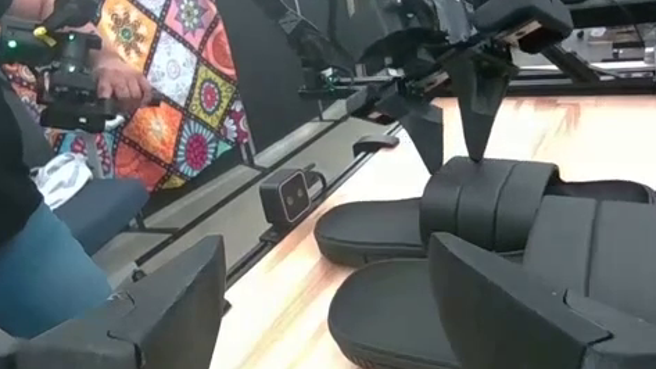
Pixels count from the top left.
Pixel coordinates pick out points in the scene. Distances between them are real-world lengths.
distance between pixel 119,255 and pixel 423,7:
2.25 metres
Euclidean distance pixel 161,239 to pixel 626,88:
2.14 metres
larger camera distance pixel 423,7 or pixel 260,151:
pixel 260,151
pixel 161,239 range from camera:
2.31 metres
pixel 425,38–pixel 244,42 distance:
2.60 metres
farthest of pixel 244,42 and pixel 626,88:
pixel 244,42
